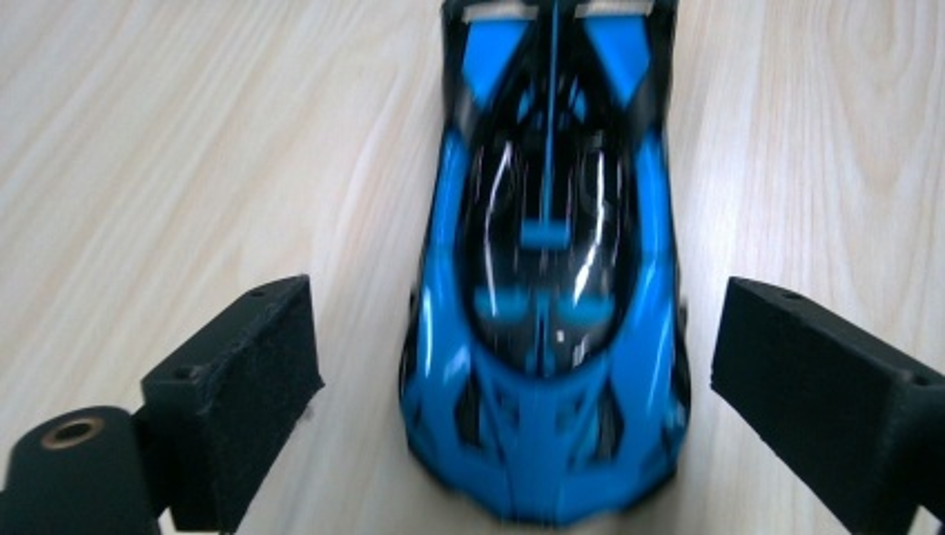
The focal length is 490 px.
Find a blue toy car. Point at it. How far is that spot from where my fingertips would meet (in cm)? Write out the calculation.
Where the fingertips would meet: at (513, 299), depth ~ 11.4 cm
Blue toy car: at (547, 366), depth ~ 9.5 cm
Forward = object depth - fingertip depth = 9.5 - 11.4 = -1.9 cm
Right of the fingertips ~ 0.5 cm
Down from the fingertips ~ 1.2 cm
Straight-line distance = sqrt(forward**2 + right**2 + down**2) = sqrt((-1.9)**2 + 0.5**2 + 1.2**2) = 2.3 cm
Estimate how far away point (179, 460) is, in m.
0.06
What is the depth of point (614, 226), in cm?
10.0
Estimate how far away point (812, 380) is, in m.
0.07
